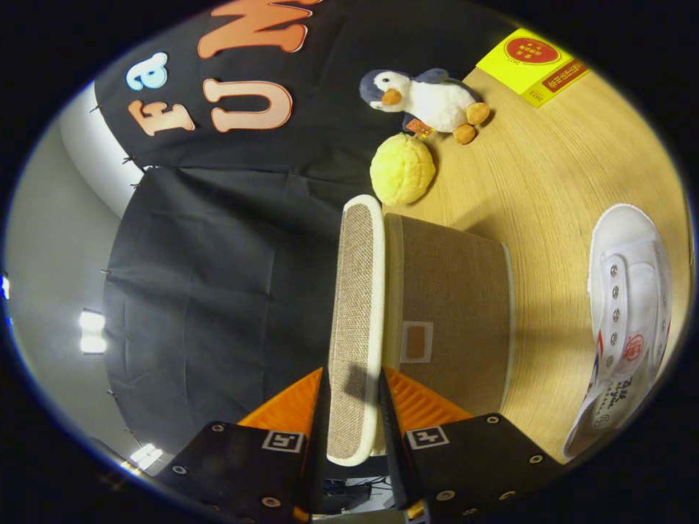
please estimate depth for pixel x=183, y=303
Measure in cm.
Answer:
88.0
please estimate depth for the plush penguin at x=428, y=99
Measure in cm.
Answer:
31.0
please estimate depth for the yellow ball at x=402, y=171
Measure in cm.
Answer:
45.3
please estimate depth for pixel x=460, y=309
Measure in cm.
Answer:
19.5
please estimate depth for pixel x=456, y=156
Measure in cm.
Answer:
38.9
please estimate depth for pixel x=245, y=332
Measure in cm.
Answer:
91.2
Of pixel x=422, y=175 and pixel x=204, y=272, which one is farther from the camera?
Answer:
pixel x=204, y=272
